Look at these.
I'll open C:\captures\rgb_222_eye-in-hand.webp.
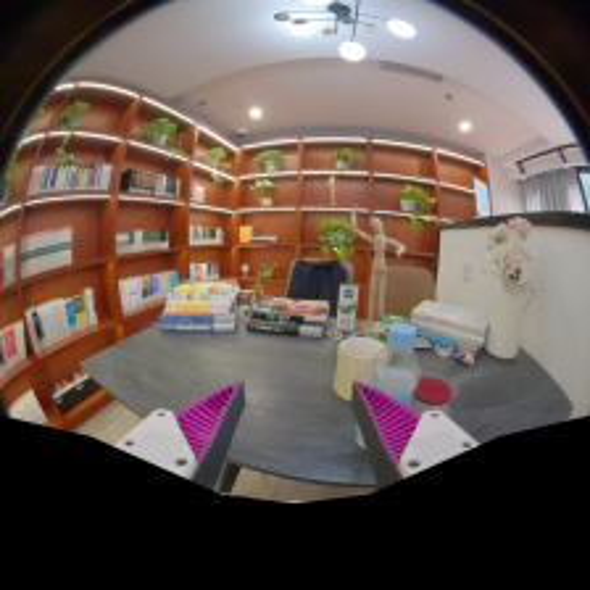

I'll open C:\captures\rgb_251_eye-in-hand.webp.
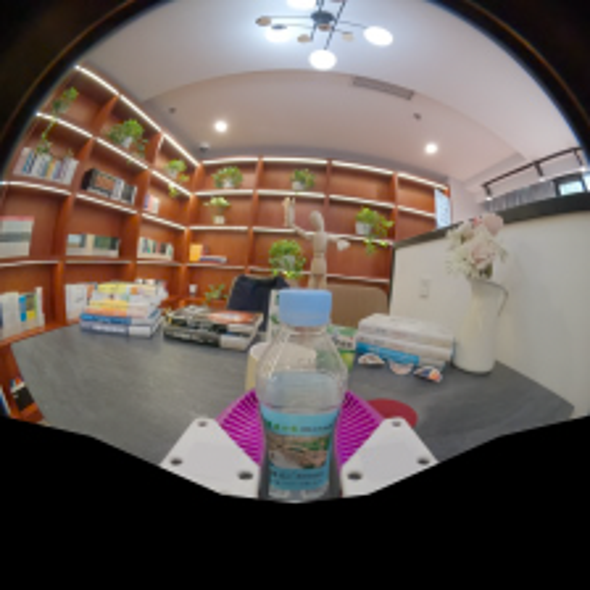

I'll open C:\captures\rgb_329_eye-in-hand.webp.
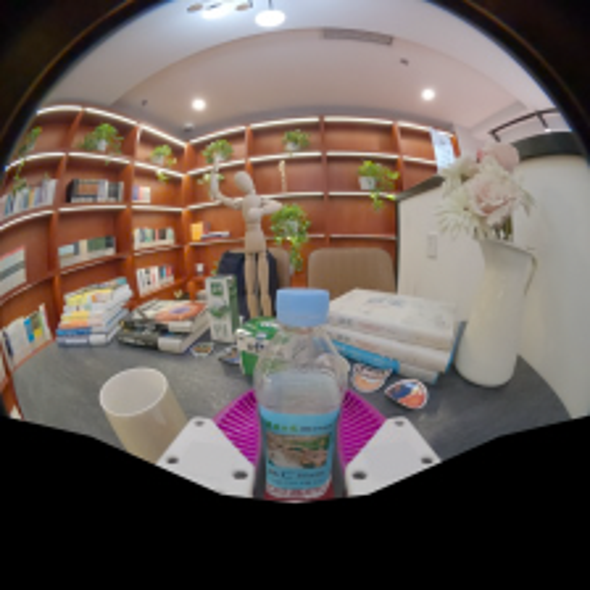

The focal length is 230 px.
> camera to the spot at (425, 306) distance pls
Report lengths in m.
Approx. 0.37 m.
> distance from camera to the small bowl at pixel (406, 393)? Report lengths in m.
Approx. 0.26 m.
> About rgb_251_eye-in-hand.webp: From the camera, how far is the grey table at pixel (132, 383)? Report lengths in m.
Approx. 0.26 m.
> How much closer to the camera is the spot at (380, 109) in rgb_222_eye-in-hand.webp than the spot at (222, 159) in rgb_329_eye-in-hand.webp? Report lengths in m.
0.50 m.
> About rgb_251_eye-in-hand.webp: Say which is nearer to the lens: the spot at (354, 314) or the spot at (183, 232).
The spot at (354, 314).
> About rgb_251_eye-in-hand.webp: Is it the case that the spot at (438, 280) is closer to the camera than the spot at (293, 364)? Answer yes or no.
No.
